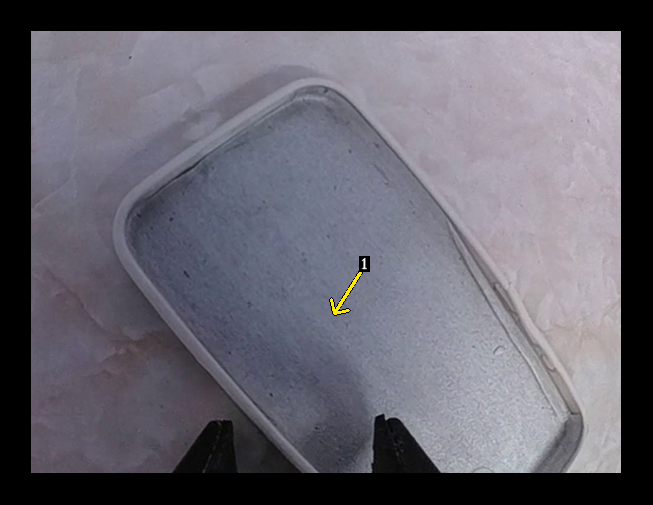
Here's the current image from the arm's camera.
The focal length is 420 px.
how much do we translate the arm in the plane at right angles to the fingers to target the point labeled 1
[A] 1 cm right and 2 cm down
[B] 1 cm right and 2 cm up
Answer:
B
